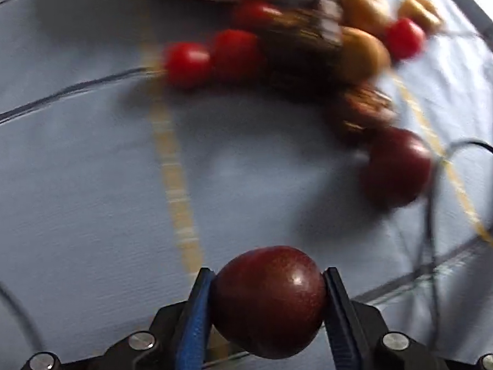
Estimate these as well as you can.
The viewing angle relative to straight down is 26°.
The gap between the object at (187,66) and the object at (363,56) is 67 mm.
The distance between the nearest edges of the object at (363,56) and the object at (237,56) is 40 mm.
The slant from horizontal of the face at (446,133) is 0°.
